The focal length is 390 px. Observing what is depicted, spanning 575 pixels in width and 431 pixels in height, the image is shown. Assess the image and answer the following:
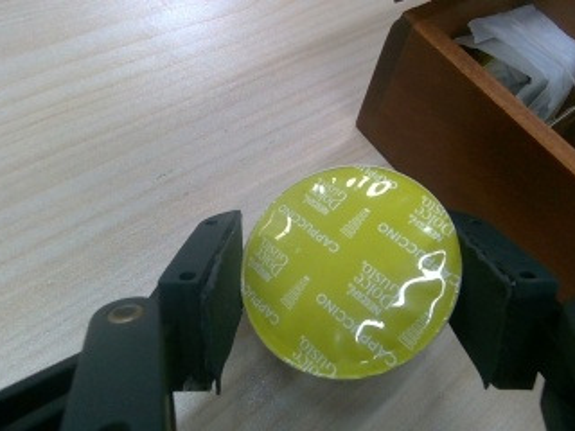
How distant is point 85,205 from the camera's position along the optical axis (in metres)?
0.13

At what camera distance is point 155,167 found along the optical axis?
0.14 metres

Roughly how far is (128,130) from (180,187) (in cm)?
3.2

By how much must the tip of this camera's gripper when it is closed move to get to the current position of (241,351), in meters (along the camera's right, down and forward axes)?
(-0.028, 0.033, 0.005)

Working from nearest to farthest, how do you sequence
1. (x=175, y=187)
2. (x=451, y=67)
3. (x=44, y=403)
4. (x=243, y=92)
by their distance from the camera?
(x=44, y=403) → (x=451, y=67) → (x=175, y=187) → (x=243, y=92)

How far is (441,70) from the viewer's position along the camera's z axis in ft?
0.36

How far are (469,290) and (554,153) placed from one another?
0.149 ft

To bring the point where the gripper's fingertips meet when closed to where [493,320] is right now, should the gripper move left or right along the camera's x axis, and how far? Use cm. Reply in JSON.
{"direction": "right", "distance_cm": 2.3}

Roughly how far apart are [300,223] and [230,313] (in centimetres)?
2.4

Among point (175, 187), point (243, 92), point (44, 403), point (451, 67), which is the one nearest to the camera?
point (44, 403)

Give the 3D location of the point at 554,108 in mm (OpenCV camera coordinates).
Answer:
(81, -32, 114)

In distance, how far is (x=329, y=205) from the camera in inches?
3.41

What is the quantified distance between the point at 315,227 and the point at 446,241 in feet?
0.09

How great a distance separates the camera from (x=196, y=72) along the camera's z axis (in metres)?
0.16

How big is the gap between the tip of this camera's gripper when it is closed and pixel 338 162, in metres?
0.05

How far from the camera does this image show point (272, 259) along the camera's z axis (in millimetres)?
85

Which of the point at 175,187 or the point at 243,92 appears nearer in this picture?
the point at 175,187

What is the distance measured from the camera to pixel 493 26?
0.12 metres

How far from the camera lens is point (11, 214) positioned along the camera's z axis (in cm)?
12.8

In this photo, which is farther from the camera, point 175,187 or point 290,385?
point 175,187

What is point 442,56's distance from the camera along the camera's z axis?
0.11m

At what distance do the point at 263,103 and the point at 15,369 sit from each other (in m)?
0.12

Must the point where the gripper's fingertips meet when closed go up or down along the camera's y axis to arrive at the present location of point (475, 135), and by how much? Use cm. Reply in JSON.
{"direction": "up", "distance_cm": 3.1}

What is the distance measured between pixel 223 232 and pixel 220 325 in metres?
0.02

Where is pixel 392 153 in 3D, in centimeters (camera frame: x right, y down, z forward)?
(4.0, -2.3, 14.6)

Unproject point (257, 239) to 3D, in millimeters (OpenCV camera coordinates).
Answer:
(-7, 6, 89)

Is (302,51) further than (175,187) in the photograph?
Yes
